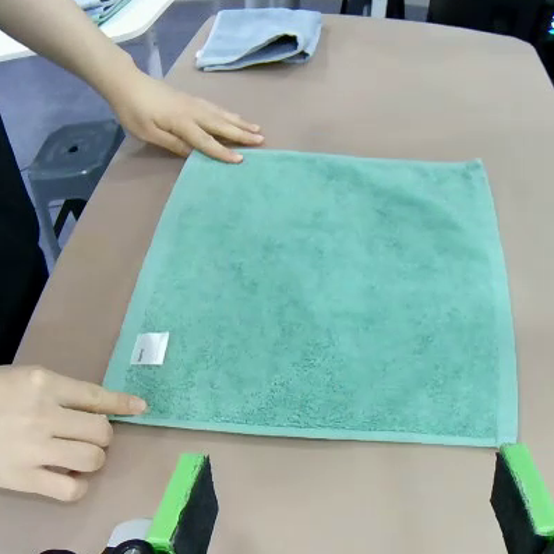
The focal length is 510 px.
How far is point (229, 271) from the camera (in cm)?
46.0
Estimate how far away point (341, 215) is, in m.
0.508
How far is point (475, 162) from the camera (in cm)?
57.5
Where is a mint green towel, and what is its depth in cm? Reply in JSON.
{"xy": [327, 292], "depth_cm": 45.4}
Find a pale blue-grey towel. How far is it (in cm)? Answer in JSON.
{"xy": [256, 39], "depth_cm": 69.3}
